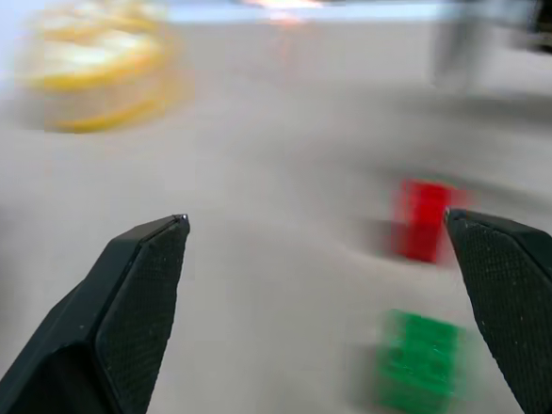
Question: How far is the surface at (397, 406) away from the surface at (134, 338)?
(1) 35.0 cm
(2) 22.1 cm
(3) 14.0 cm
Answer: (3)

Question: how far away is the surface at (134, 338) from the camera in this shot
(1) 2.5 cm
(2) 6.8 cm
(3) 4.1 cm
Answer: (2)

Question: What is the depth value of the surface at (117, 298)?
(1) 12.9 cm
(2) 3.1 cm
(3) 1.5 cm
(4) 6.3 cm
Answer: (4)

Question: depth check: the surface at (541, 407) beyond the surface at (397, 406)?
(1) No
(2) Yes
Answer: (1)

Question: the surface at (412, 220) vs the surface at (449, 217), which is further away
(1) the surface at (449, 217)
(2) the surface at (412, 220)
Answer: (2)

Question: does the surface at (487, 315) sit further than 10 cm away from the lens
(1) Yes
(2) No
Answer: (2)

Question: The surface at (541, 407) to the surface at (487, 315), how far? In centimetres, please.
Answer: 2.1 cm.

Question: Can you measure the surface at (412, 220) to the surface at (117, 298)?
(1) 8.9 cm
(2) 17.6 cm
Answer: (2)

